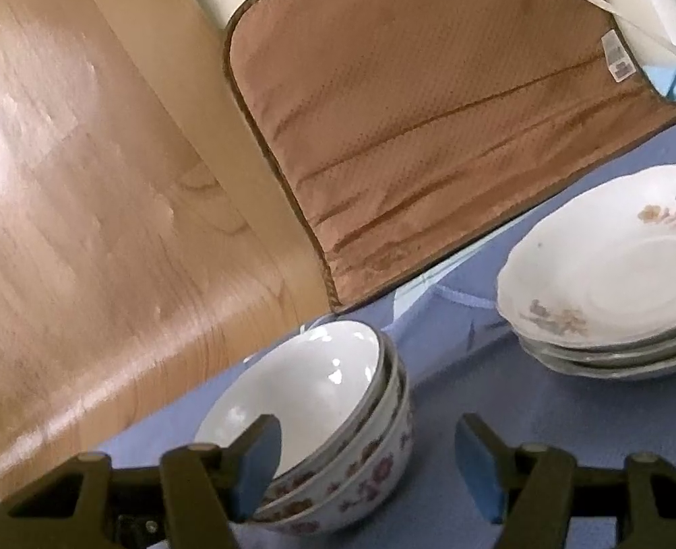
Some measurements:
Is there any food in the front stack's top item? No, it's empty.
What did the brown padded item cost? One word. Unknown
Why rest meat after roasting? Resting lets the juices settle back through the meat so less runs out when it's cut.
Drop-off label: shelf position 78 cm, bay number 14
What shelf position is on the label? The label gives a shelf position of 78 cm.
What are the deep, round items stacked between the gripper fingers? They are white bowls with a floral pattern on the outside.
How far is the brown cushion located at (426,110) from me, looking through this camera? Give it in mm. Roughly 443 millimetres.
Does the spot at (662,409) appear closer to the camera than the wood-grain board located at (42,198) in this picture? Yes.
